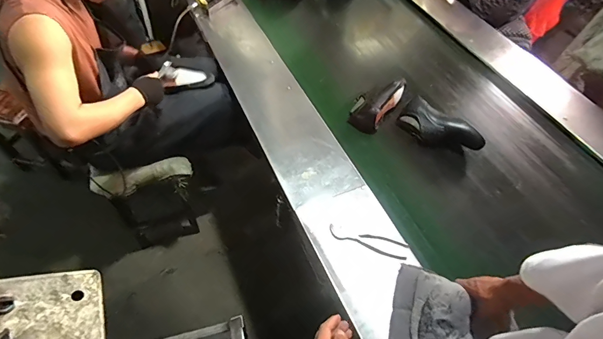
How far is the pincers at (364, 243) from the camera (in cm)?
89.9
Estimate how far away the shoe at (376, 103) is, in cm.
118.0
